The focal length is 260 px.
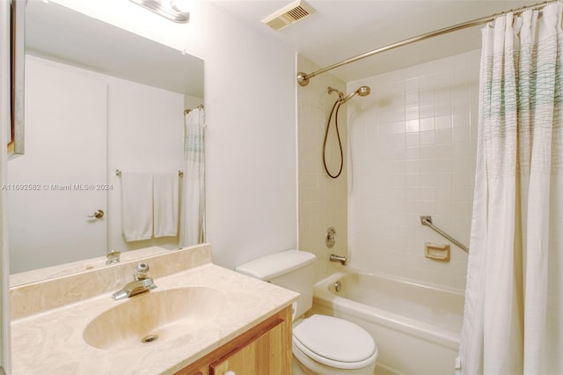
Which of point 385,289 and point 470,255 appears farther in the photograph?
point 385,289

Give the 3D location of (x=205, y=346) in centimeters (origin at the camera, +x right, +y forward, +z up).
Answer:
(-19, 65, -40)

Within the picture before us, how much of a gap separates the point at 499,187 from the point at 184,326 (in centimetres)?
148

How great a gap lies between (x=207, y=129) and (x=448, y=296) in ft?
6.87

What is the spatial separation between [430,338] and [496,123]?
3.79 feet

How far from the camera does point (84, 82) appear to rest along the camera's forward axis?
3.03 feet

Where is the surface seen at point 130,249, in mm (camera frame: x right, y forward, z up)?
(-616, 1052, -253)

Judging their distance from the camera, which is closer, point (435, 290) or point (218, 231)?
point (218, 231)

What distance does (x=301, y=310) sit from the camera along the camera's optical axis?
5.15ft

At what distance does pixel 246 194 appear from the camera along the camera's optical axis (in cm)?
151

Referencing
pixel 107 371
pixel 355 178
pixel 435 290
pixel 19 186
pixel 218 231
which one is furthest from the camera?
pixel 355 178

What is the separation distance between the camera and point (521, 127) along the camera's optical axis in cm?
118

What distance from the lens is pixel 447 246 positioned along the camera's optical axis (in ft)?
6.68

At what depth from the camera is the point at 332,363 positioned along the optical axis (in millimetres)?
1191

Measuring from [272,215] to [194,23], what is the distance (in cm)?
113

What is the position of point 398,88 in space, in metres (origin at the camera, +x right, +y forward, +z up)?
(1.03, 2.25, 0.87)

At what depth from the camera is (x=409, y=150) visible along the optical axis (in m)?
2.21

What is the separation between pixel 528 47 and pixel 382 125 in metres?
1.19

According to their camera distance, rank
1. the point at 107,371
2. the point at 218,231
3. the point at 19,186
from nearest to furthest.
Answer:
the point at 107,371
the point at 19,186
the point at 218,231

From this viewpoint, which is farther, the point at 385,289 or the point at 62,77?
the point at 385,289

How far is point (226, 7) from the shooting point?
1.36 meters

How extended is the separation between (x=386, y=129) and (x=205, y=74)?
66.1 inches

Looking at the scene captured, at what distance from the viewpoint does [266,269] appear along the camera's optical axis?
1.38 meters
